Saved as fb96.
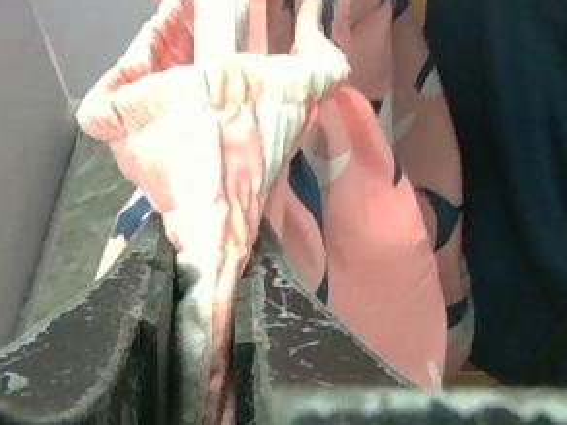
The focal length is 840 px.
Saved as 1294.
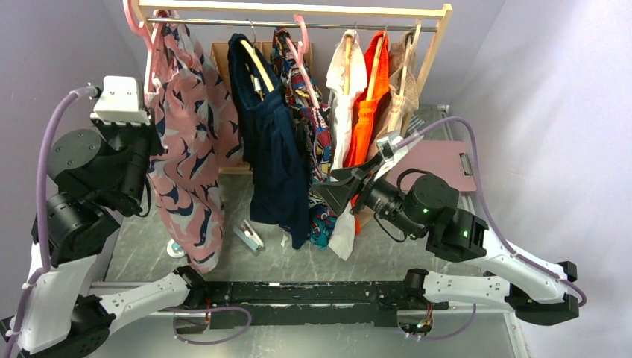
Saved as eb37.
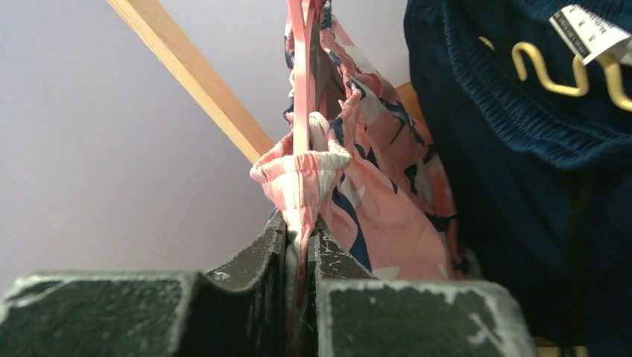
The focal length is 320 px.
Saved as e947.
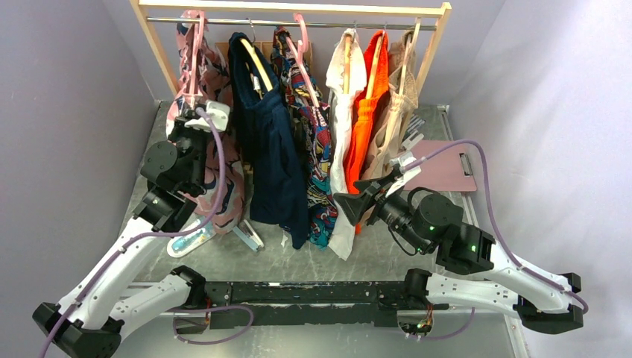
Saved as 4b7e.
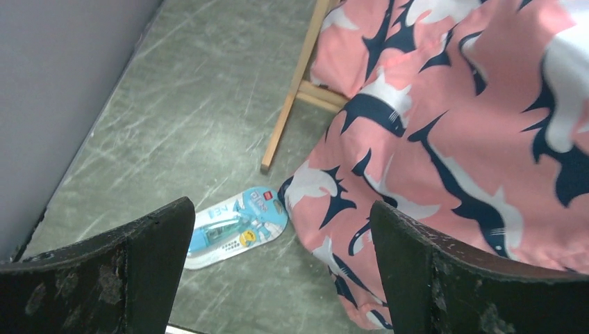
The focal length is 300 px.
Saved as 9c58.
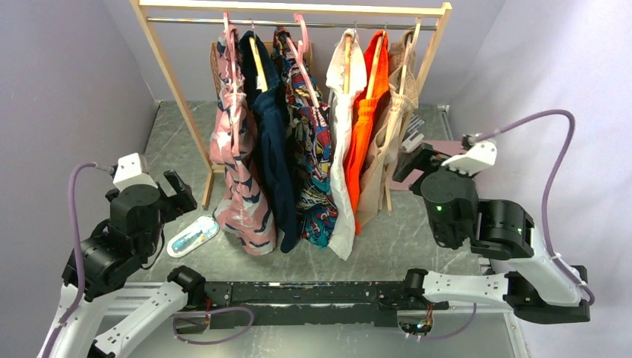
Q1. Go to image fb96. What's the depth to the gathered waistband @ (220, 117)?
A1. 12 cm or so.

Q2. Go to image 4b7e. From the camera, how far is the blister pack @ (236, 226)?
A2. The depth is 42 cm.

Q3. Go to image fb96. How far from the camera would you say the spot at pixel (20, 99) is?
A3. It's roughly 78 cm from the lens.

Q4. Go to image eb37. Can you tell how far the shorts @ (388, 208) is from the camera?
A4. Roughly 22 cm.

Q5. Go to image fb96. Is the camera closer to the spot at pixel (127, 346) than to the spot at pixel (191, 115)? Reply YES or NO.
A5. YES

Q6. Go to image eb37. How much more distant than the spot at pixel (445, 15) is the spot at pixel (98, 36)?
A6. Estimated 28 cm.

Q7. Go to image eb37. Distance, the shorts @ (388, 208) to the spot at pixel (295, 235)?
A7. It comes to 12 cm.

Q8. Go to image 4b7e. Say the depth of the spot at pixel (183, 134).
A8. Roughly 45 cm from the viewpoint.

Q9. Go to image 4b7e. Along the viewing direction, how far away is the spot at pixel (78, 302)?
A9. That's 7 cm.

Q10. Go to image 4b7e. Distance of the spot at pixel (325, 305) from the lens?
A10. Depth: 41 cm.

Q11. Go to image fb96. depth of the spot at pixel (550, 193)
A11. The camera is 50 cm from the spot at pixel (550, 193).

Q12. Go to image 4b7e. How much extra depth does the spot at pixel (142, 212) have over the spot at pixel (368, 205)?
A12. I'd say 7 cm.

